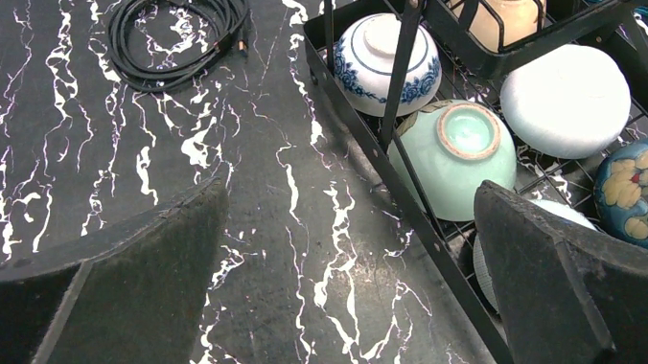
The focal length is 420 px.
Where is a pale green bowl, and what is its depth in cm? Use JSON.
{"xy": [455, 136], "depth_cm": 34.3}
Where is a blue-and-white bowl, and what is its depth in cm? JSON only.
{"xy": [368, 42], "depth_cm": 39.0}
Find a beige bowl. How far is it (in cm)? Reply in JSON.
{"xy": [509, 2], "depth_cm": 40.8}
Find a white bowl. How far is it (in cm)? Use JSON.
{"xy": [566, 102], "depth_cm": 36.4}
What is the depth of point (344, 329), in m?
0.35
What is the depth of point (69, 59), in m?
0.47
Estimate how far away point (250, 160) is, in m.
0.42
